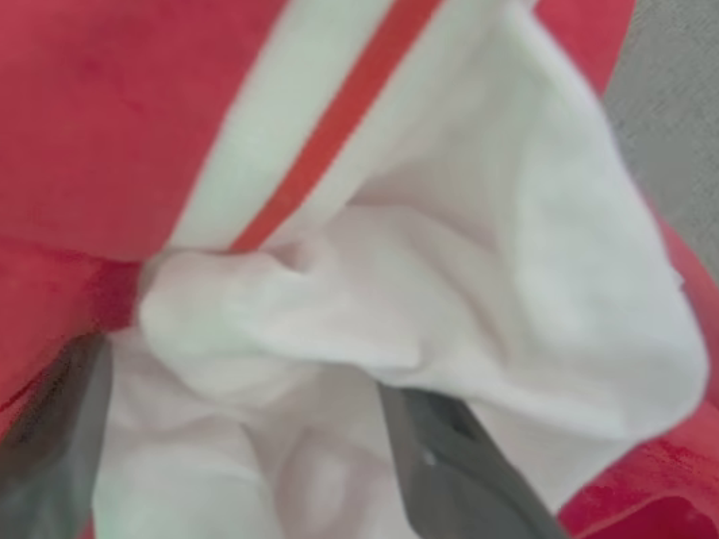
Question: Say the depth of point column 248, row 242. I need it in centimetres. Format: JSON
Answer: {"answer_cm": 9.3}

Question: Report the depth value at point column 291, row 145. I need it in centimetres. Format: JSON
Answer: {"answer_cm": 8.8}

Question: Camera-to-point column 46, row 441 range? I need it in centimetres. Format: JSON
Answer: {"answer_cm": 7.7}

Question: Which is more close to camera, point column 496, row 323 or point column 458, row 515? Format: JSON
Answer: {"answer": "point column 458, row 515"}

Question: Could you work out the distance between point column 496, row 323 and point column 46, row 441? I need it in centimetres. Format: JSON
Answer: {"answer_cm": 6.2}

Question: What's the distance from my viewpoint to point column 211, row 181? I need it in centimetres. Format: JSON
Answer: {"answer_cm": 8.8}

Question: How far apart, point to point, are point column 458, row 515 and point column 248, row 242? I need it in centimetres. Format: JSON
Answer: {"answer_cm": 4.4}

